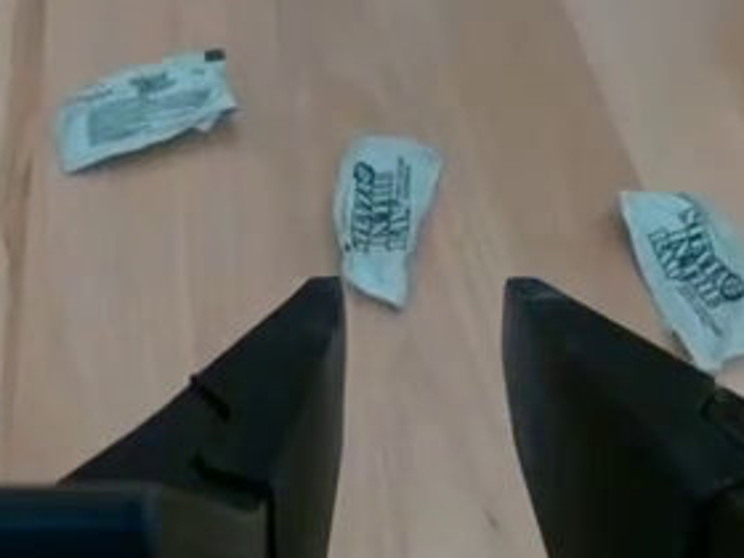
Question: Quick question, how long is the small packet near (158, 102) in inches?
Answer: 2.2

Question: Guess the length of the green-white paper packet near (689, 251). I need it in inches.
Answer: 2.1

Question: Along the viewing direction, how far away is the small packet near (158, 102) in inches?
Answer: 10.7

